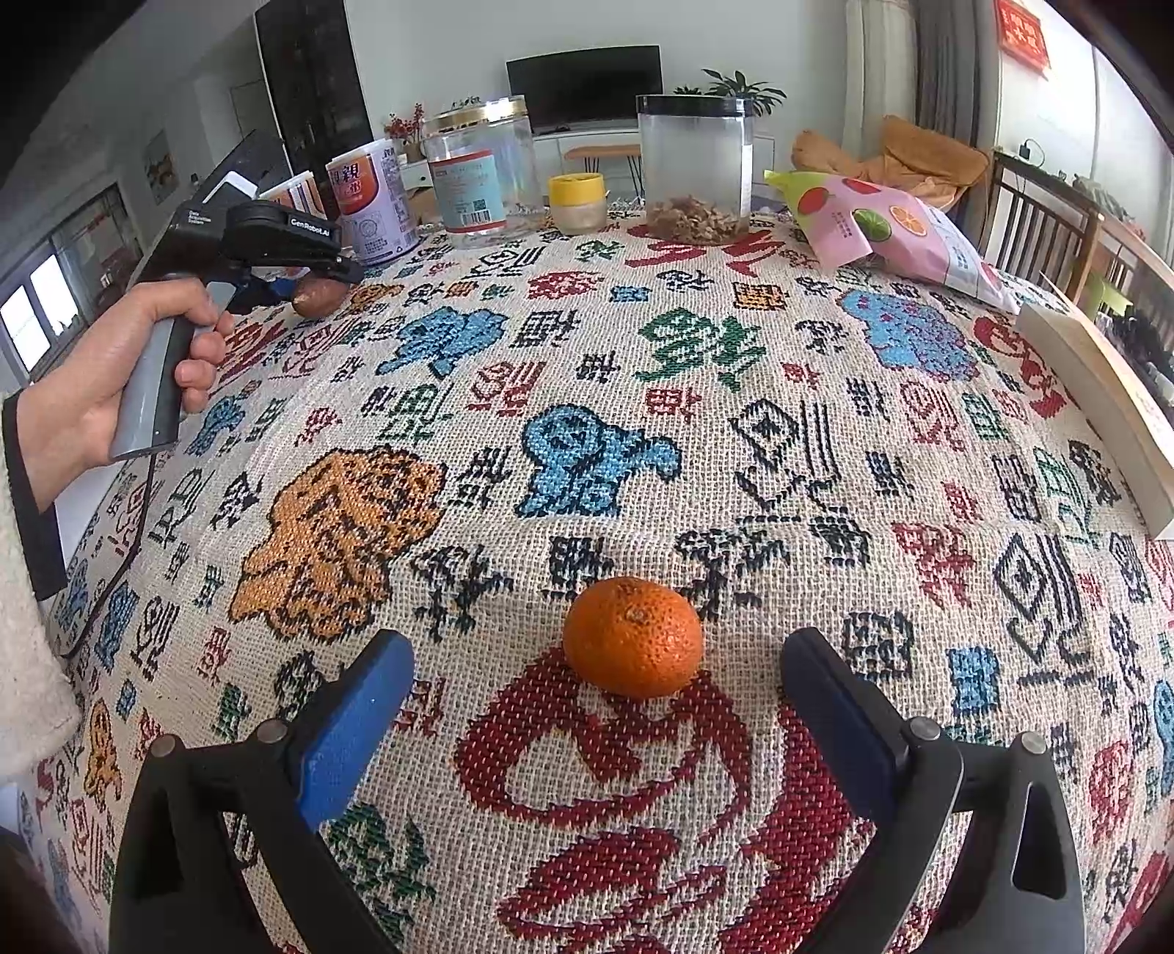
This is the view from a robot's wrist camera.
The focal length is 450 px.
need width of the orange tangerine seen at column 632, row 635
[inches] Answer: 1.3 in
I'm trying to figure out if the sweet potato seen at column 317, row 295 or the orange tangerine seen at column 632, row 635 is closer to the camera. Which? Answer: the orange tangerine
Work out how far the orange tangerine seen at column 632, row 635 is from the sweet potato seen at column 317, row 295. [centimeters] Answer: 32.5 cm
